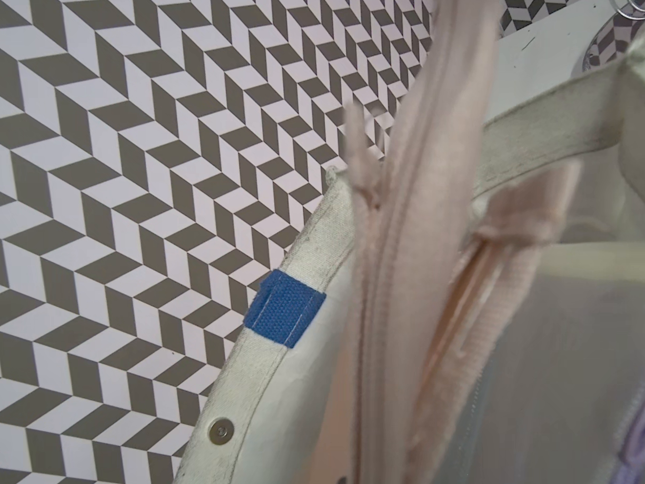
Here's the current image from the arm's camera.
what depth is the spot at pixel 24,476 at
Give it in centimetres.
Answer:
26.9 cm
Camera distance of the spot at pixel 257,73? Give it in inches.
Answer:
15.5 in
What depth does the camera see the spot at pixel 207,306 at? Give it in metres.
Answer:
0.362 m
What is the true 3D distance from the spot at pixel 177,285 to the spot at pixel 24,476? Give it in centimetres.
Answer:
17.8 cm
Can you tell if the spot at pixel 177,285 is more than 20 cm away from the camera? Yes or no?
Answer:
yes
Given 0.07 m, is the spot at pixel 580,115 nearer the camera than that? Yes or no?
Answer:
no
